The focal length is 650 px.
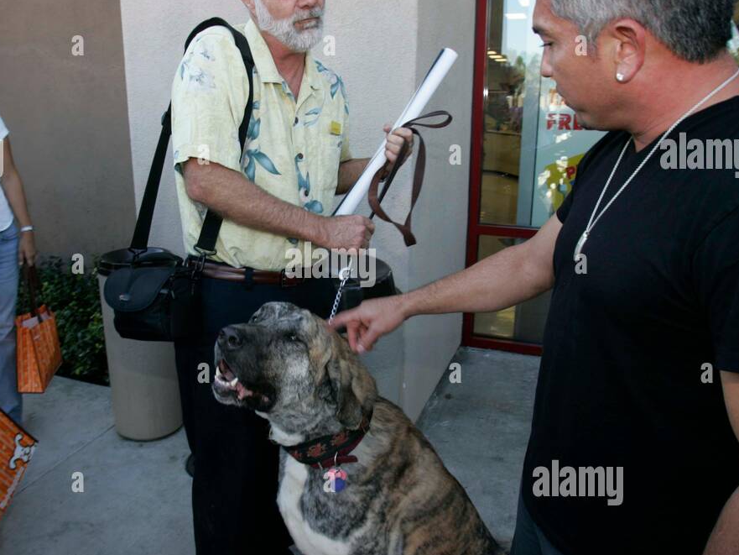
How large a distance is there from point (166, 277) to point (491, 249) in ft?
12.3

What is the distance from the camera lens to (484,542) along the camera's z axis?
2.52 meters

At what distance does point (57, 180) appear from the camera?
7192 millimetres

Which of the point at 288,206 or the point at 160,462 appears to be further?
the point at 160,462

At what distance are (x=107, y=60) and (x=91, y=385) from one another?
351 cm

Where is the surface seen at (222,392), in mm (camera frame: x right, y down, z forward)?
(-479, 374, 2068)

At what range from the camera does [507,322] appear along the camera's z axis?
5.85 m

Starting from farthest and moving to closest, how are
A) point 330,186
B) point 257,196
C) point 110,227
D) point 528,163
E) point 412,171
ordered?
point 110,227, point 528,163, point 412,171, point 330,186, point 257,196

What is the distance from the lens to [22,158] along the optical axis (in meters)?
7.29

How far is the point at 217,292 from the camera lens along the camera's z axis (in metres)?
2.40

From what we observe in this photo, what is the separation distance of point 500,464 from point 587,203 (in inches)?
114

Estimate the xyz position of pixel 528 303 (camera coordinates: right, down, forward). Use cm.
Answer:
(137, 23, 571)

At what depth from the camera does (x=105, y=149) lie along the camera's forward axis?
272 inches

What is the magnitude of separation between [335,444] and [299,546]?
0.50 meters

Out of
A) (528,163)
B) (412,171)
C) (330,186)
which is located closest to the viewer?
(330,186)

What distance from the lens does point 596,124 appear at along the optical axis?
1.51 meters

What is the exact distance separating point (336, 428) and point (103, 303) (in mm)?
2775

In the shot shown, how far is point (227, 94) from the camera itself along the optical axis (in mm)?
2236

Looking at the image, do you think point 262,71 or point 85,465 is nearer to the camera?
point 262,71

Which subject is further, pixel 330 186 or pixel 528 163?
pixel 528 163

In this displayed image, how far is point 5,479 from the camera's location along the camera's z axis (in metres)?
3.23

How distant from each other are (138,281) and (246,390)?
0.73 meters

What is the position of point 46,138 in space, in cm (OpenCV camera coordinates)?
(-362, -156, 711)
